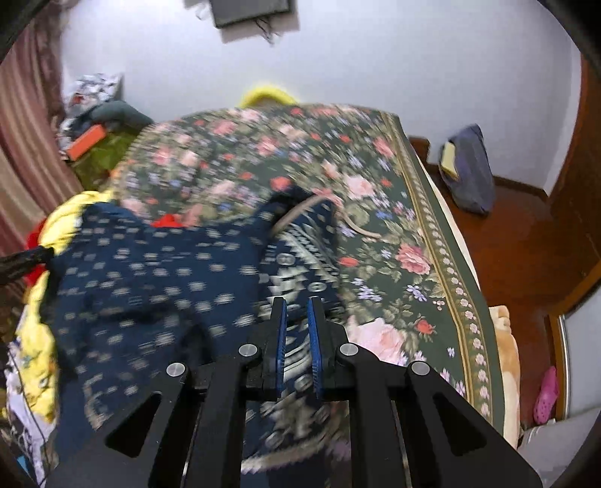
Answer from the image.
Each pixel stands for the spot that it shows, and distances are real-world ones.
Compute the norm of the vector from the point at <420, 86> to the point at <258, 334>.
I get 135.4 centimetres.
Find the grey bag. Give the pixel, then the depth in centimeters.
<469, 169>, 90.0 centimetres
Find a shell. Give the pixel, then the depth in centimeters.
No shell in view, so I can't say.
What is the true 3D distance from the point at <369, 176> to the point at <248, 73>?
Approximately 108.6 centimetres.
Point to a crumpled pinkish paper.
No crumpled pinkish paper in view, so I can't say.
